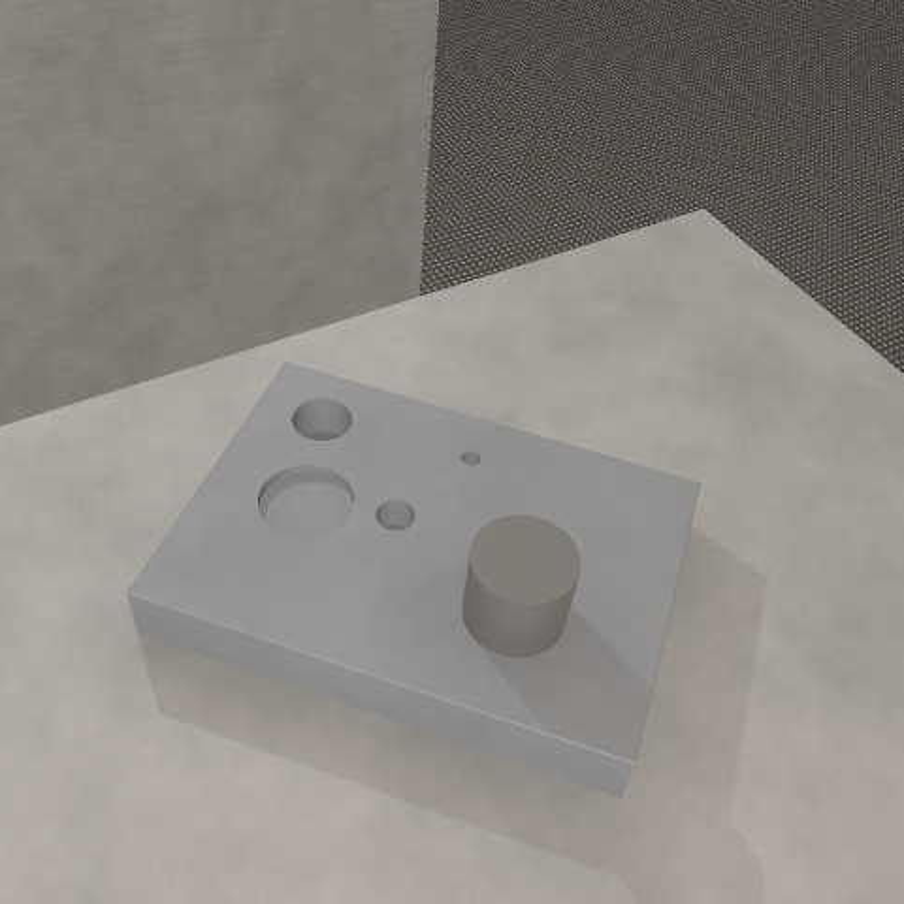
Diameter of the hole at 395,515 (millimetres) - 16 millimeters
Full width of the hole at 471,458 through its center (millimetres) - 9 millimeters
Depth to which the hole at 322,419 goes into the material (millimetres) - 22 millimeters
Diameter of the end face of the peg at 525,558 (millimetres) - 40 millimeters
